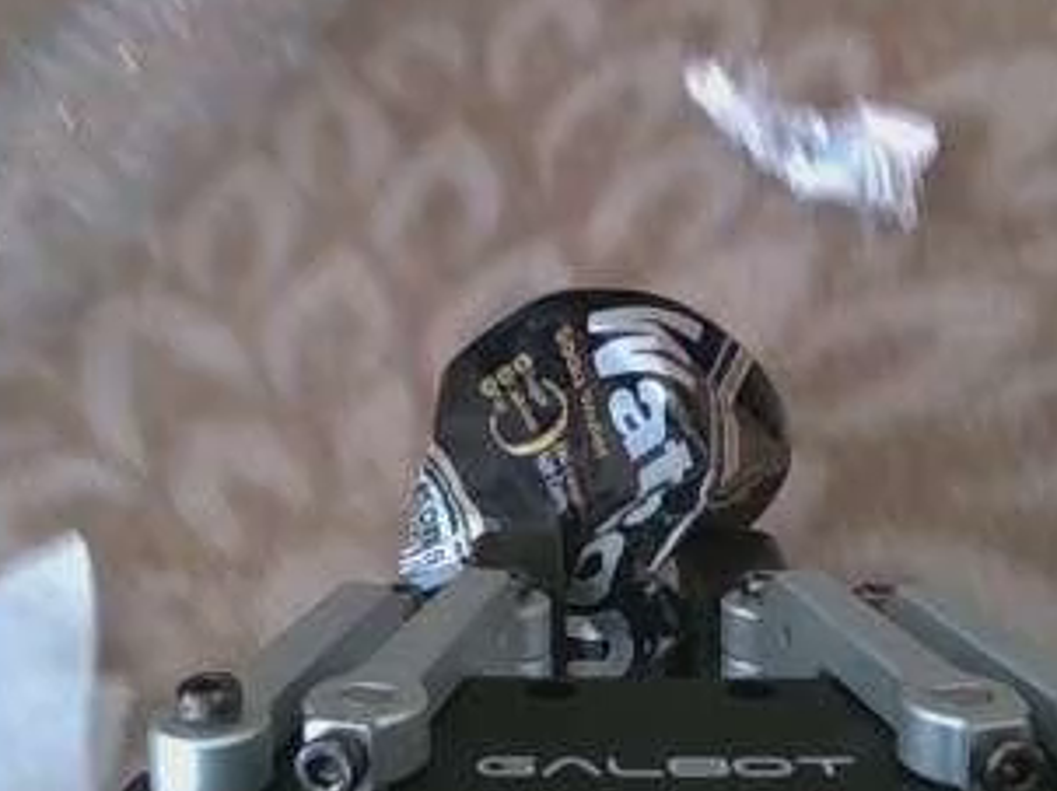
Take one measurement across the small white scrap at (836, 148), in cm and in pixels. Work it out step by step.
Real size: about 5.6 cm
Opposite edges: (706, 112), (922, 173)
Size in pixels = sqrt((922 - 706)^2 + (173 - 112)^2) = 224 px
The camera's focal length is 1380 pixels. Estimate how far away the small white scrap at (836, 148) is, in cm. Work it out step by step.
Depth = focal length * real size / size in pixels = 1380 * 5.6 / 224 = 34.5 cm
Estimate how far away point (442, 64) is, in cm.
43.5
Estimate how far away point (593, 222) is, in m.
0.37
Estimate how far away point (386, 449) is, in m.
0.33
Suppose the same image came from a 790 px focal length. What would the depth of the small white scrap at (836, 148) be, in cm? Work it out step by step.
Depth = focal length * real size / size in pixels = 790 * 5.6 / 224 = 19.8 cm
